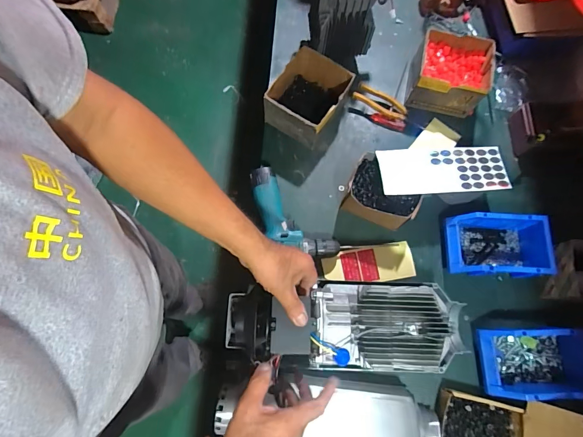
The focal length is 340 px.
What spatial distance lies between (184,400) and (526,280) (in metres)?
1.20

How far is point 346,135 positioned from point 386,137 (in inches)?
3.56

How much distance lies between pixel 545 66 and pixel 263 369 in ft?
3.06

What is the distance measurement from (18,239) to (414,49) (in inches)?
34.67

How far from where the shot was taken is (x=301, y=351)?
49.1cm

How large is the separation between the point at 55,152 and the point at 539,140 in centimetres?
86.7

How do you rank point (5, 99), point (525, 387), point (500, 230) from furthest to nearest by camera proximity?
point (500, 230), point (525, 387), point (5, 99)

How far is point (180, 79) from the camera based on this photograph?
5.292ft

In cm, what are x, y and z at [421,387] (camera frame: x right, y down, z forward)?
(25.1, 32.5, 65.9)

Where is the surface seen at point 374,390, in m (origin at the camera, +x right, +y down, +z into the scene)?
(0.146, 0.303, 0.603)

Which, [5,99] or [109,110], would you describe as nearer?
[5,99]

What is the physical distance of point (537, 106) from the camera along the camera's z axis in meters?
0.81

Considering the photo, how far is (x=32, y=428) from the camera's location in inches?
7.93

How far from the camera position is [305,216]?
0.73 m

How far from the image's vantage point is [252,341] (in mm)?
522

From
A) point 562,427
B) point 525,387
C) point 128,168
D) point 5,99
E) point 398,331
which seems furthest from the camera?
point 525,387

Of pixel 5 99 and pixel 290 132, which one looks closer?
pixel 5 99

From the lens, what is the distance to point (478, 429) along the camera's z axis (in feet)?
2.06

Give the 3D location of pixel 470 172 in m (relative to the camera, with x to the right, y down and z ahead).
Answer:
(0.358, -0.093, 0.686)

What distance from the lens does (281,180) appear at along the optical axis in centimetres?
75.2

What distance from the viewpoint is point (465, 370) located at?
0.66 meters

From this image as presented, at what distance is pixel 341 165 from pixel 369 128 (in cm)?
11.6

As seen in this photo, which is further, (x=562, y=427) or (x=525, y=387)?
(x=525, y=387)
